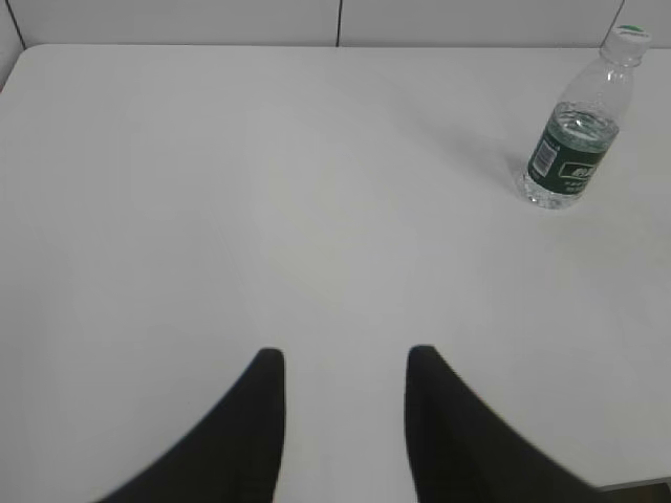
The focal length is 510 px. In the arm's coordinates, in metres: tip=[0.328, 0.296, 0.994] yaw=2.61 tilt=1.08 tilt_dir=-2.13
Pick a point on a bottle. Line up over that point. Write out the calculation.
Bottle: pixel (572, 136)
Going straight down, the gripper lands: below the picture
Gap right in the picture ≈ 0.213 m
Gap up in the picture ≈ 0.315 m
Picture right, in the arm's axes = (cos(yaw), sin(yaw)) = (cos(2.61), sin(2.61)) = (-0.862, 0.507)
Picture up, in the arm's axes = (-sin(yaw), cos(yaw)) = (-0.507, -0.862)
Move = gap right * picture right + gap up * picture up = 0.213 * (-0.862, 0.507) + 0.315 * (-0.507, -0.862) = (-0.343, -0.164) m
Target = tip + move = (0.328, 0.296) + (-0.343, -0.164) = (-0.015, 0.132) m
Distance to move = sqrt((-0.343)^2 + (-0.164)^2) = 0.380 m
Lined up to begin with (within 0.02 m)? 0.380 >= 0.02, so no
